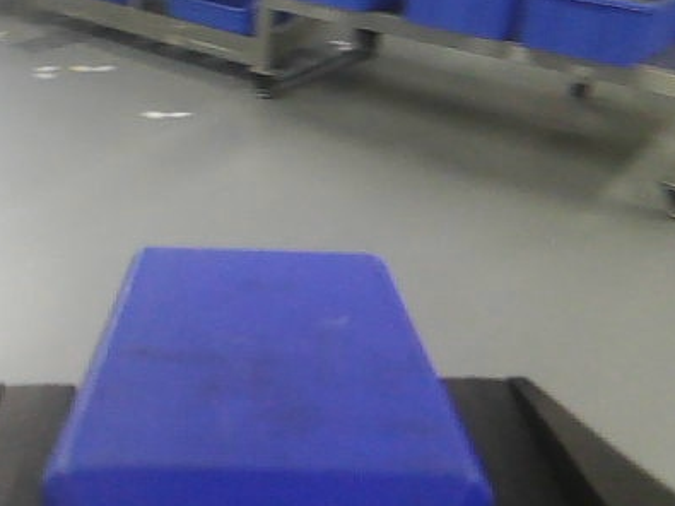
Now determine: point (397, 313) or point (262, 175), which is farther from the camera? point (262, 175)
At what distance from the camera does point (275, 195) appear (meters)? 2.31 m
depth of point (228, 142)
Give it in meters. 2.60 m
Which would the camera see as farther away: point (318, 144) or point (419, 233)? point (318, 144)
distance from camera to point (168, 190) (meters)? 2.32 m
